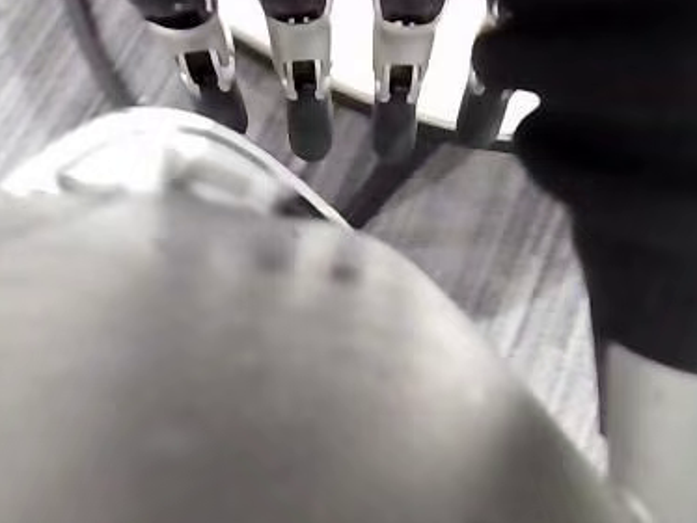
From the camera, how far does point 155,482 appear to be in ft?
0.349

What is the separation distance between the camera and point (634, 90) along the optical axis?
5.7cm

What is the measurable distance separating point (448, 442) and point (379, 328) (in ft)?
0.176

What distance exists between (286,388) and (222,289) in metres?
0.059

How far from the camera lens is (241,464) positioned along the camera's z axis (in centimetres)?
11.2

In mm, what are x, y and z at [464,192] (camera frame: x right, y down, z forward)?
(135, -80, 651)

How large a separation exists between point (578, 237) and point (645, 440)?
0.027 m

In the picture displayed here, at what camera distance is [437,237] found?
635 mm

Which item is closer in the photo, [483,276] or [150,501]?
[150,501]

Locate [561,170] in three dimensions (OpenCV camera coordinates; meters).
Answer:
(0.026, -0.011, 0.067)

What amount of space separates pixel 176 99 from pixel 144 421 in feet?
1.745

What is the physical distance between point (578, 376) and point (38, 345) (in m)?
0.611

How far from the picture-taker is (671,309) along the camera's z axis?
0.198 ft

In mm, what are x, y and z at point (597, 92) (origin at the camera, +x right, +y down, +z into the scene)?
(26, -18, 60)

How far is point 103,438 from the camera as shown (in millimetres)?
116

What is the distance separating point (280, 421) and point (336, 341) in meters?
0.041

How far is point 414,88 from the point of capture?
16.4cm

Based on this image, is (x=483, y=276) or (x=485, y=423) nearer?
(x=485, y=423)

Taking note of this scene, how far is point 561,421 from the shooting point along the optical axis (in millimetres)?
621

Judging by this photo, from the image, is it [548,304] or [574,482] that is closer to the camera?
[574,482]

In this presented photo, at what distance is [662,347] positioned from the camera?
0.063 m

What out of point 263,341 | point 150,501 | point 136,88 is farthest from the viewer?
point 136,88

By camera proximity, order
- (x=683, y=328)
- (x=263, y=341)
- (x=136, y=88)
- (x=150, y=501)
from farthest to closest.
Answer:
(x=136, y=88)
(x=263, y=341)
(x=150, y=501)
(x=683, y=328)
